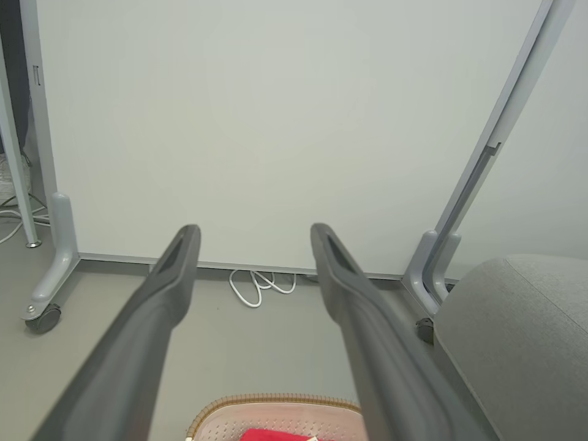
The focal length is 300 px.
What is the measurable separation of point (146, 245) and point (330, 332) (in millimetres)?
523

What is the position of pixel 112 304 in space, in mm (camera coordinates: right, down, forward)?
(-444, 208, 697)

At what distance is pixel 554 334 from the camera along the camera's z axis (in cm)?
47.2

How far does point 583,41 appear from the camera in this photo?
0.671 m

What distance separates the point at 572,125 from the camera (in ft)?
2.555

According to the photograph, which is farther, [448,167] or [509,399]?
[448,167]

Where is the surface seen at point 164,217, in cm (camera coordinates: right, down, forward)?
(-31.6, -0.9, 70.6)

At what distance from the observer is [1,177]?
36.71 inches

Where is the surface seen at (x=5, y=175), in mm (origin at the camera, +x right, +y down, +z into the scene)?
(-1027, -159, 942)

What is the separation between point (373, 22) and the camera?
22.80 inches

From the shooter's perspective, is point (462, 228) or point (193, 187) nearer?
point (193, 187)

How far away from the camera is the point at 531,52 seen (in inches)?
26.51

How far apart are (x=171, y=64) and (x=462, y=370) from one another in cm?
82.2

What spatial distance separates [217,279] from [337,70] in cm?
62.5

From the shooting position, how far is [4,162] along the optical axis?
944mm

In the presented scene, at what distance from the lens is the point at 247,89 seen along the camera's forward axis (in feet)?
1.956

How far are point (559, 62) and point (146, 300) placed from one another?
3.165 feet

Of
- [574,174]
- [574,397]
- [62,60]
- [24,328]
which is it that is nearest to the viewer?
[574,397]

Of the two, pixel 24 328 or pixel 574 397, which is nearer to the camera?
pixel 574 397

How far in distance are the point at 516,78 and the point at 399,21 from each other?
1.052 feet

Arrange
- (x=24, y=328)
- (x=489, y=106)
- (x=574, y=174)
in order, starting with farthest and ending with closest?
(x=574, y=174)
(x=489, y=106)
(x=24, y=328)

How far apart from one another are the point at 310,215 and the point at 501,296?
1.373ft

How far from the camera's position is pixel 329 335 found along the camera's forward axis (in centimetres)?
78.2
